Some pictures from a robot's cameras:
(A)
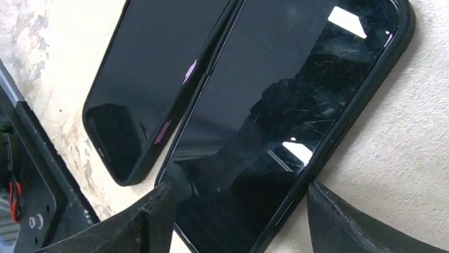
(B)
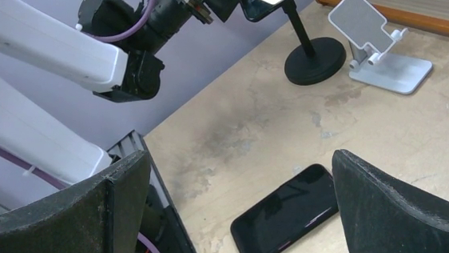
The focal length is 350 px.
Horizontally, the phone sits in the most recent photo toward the right.
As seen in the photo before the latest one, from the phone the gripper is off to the left.
